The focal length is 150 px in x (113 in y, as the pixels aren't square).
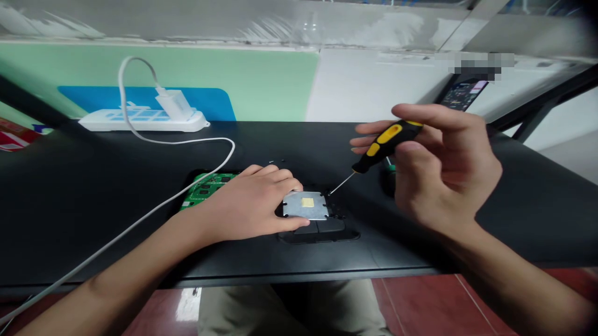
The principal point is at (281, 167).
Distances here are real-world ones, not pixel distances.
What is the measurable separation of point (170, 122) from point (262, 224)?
0.34m

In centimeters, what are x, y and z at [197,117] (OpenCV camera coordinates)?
(-19.2, -15.3, 33.9)

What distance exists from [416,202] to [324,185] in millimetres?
132

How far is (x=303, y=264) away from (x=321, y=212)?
0.268ft

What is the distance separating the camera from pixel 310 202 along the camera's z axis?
0.21 m

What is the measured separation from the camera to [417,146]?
109mm

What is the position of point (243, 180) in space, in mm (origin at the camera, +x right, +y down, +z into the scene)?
(-46, 20, 174)

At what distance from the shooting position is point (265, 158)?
0.29m

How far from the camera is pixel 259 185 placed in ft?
0.52

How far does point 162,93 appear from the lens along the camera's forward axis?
0.27 m

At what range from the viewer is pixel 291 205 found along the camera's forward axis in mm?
205

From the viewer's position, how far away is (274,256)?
176 millimetres

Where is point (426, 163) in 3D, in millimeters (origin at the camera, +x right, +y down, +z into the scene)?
(95, -4, 97)

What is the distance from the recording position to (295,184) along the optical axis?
187 mm

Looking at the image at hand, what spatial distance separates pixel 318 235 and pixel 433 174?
5.93 inches

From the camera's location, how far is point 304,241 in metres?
0.18

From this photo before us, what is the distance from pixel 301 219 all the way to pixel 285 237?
37 millimetres
